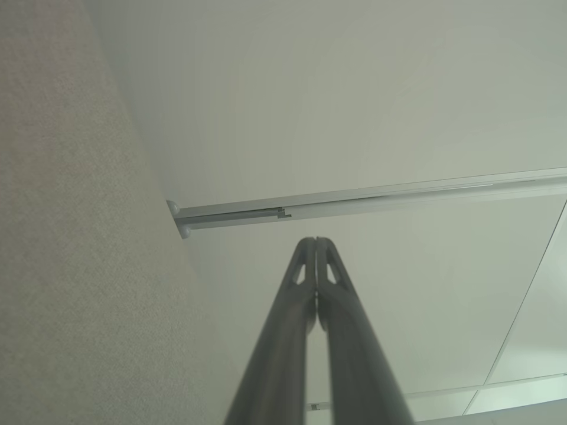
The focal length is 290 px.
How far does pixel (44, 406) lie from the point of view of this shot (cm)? 17.2 cm
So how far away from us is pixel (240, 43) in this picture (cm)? 53.3 cm
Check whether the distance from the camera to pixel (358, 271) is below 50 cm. no
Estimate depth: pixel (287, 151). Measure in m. 0.644 m
